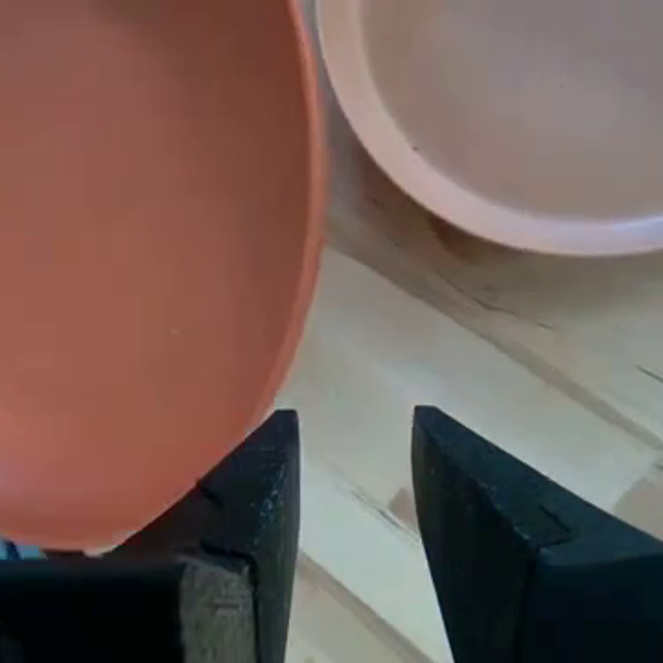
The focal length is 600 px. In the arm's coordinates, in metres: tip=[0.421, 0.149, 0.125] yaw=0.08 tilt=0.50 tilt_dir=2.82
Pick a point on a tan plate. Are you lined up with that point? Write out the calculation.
Tan plate: pixel (597, 127)
Spot straight below the gripper: (485, 329)
Error right in the image: about 0.033 m
Error up in the image: about 0.071 m
Image right, in the arm's axes = (cos(yaw), sin(yaw)) = (cos(0.08), sin(0.08)) = (0.997, 0.080)
Image up, in the arm's axes = (-sin(yaw), cos(yaw)) = (-0.080, 0.997)
Move = error right * image right + error up * image up = 0.033 * (0.997, 0.080) + 0.071 * (-0.080, 0.997) = (0.027, 0.073) m
New position = tip + move = (0.421, 0.149) + (0.027, 0.073) = (0.448, 0.222) m
Length of the move = sqrt(0.027^2 + 0.073^2) = 0.078 m
Lined up (within 0.02 m)? 0.078 >= 0.02, so no
